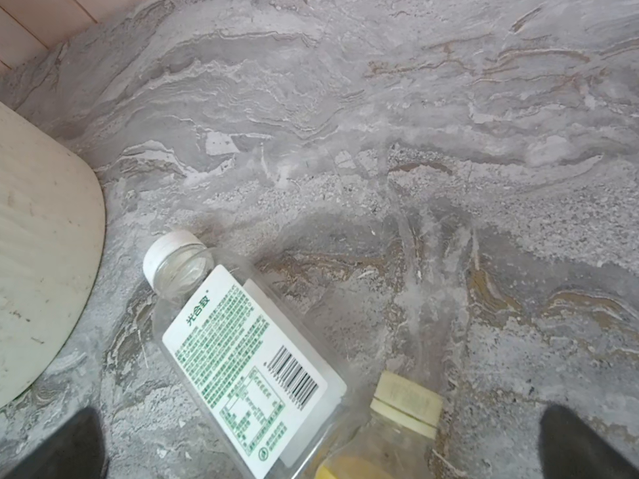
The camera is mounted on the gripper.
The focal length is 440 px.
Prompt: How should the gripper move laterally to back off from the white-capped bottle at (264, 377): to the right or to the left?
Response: right

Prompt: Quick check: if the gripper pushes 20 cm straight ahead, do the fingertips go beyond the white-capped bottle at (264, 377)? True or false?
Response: True

